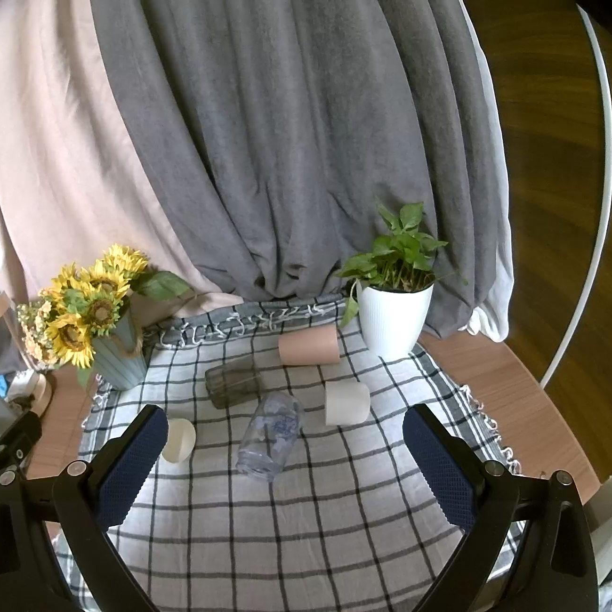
In the camera's frame, moving the white cup at pixel (x=347, y=398) to where the brown cup at pixel (x=310, y=345) is takes 0.044 m to the left, 0.069 m up and 0.111 m forward.
the brown cup at pixel (x=310, y=345) is the destination; in depth from the camera, the checked cloth at pixel (x=350, y=527) goes farther
the depth move for the checked cloth at pixel (x=350, y=527) to reach the potted plant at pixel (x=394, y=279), relative to the camera, is farther
The vertical direction in the picture that takes the white cup at pixel (x=347, y=398) to the checked cloth at pixel (x=350, y=527) is down.
